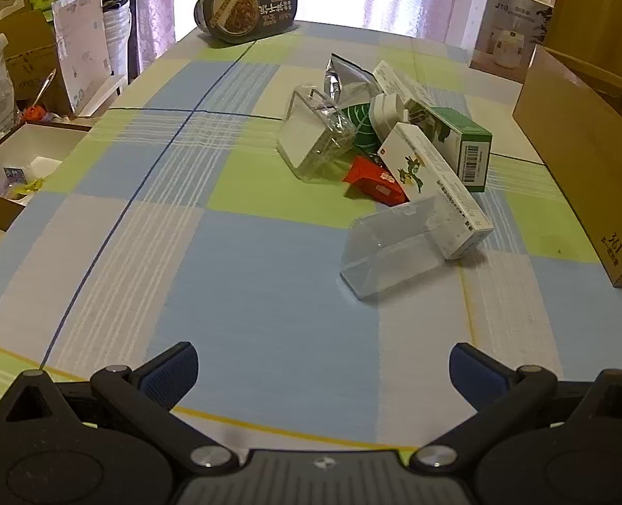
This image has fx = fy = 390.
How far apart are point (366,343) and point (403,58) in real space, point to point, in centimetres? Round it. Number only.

58

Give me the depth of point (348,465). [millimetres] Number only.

59

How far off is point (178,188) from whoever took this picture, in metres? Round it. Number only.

0.35

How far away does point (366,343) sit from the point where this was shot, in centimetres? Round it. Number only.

26

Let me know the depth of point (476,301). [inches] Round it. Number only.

11

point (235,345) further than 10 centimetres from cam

yep

